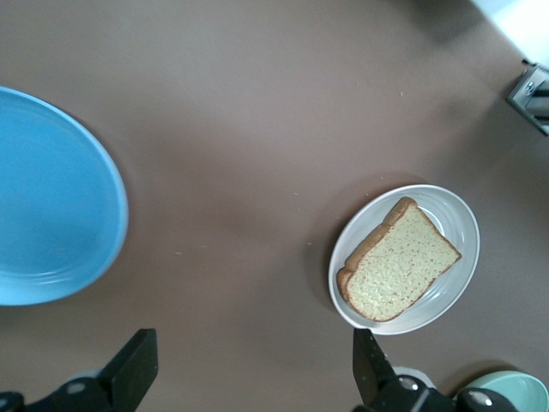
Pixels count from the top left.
[request] Given the wrist camera frame, should the end effector be moved up or down to point directly at the blue plate at pixel x=63, y=202? Use a full sentence.
[reply] In the wrist camera image, pointing straight at the blue plate at pixel x=63, y=202 requires the gripper to move up.
[request] Is the blue plate at pixel x=63, y=202 located at the right of the gripper, in this picture?
[reply] no
[request] how far is the slice at pixel x=393, y=266 off the gripper centerline, left or right? Use a full sentence.
[reply] The sideways correction needed to align the end effector with the slice at pixel x=393, y=266 is 15.1 centimeters to the right.
[request] Is the slice at pixel x=393, y=266 still farther away than 16 centimeters along the line the tool tip is pointing?
[reply] yes
